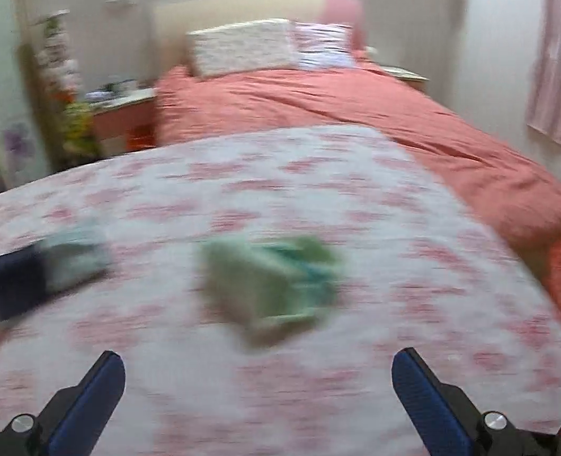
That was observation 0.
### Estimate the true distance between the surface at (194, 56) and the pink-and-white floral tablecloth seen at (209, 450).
about 2030 mm

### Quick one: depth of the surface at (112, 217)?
about 275 mm

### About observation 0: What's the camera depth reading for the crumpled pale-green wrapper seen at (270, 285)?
about 182 mm

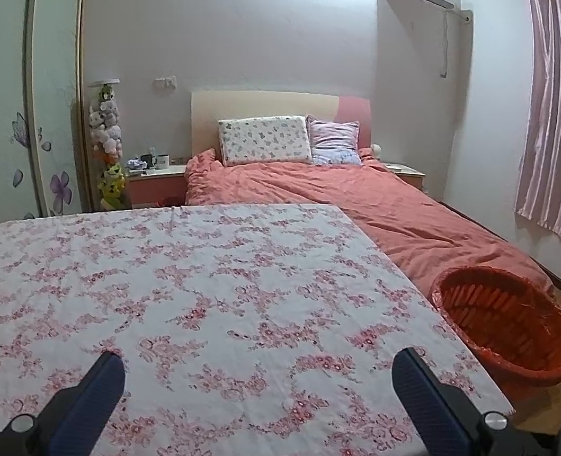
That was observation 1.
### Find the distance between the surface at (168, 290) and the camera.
about 386 mm

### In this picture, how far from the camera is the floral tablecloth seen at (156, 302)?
about 361 mm

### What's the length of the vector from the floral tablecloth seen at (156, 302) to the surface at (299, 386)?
about 200 mm

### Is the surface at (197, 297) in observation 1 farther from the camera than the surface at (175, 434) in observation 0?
yes

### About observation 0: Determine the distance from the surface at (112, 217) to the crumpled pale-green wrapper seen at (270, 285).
about 181 mm

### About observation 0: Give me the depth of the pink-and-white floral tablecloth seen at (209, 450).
about 127 mm

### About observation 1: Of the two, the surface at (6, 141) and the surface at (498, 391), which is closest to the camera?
the surface at (498, 391)

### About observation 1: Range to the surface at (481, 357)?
about 310 mm

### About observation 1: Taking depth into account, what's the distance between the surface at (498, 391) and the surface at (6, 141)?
about 1871 mm

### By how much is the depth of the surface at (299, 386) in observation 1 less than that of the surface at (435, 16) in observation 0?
1979 mm

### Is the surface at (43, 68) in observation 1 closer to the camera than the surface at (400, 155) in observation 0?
no

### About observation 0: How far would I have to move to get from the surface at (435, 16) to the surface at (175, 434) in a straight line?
about 3284 mm

